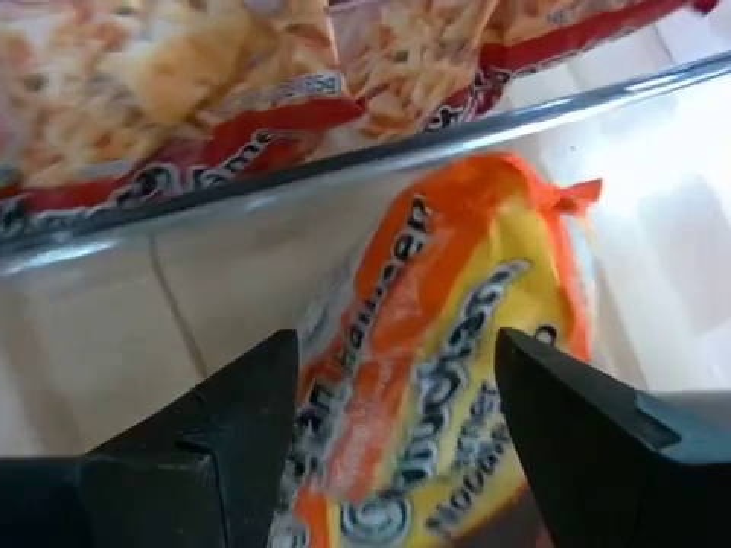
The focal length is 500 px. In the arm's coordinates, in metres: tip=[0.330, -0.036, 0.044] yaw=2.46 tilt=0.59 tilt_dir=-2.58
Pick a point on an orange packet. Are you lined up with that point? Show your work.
Orange packet: pixel (442, 335)
Where the gripper would land: (412, 356)
Error right in the image ≈ 0.005 m
Error up in the image ≈ 0.004 m
Image right, in the arm's axes = (cos(yaw), sin(yaw)) = (cos(2.46), sin(2.46)) = (-0.777, 0.630)
Image up, in the arm's axes = (-sin(yaw), cos(yaw)) = (-0.630, -0.777)
Move = error right × image right + error up × image up = 0.005 × (-0.777, 0.630) + 0.004 × (-0.630, -0.777) = (-0.006, 0.000) m
Target = tip + move = (0.330, -0.036) + (-0.006, 0.000) = (0.324, -0.036) m
Length of the move = √((-0.006)² + 0.000²) = 0.006 m
Lined up (within 0.02 m)? 0.006 < 0.02, so yes
